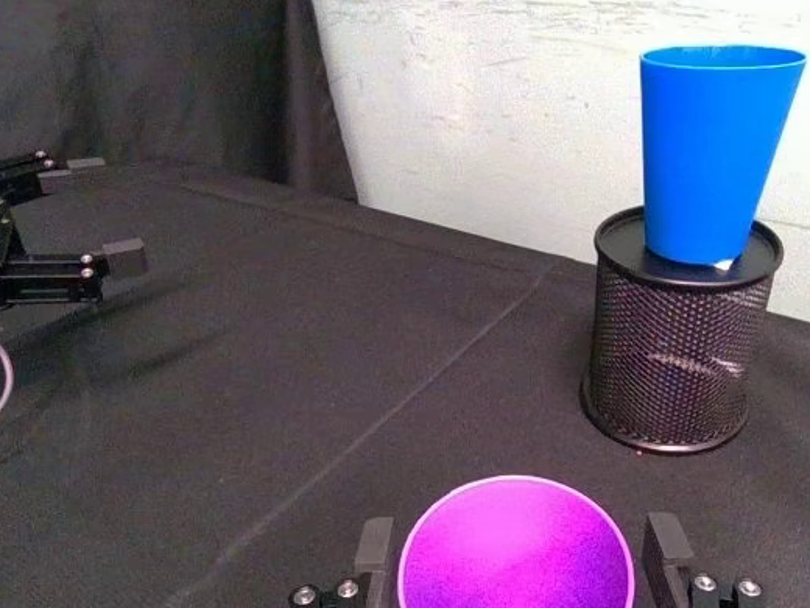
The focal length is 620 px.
A grasp on the blue cup at <714, 150> requires a jaw opening of about 5.1cm.
In the depth comparison of the purple cup at <519, 572> and the blue cup at <714, 150>, the closer one is the purple cup.
The longest side of the blue cup at <714, 150> is approximately 9.5cm.
